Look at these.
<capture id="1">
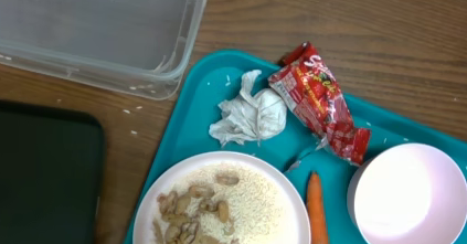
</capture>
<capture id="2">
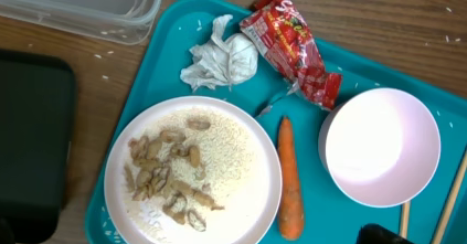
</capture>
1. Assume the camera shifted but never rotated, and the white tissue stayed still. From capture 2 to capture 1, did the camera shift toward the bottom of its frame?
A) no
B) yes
A)
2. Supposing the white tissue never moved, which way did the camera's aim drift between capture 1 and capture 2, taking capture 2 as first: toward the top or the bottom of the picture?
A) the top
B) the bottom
A)
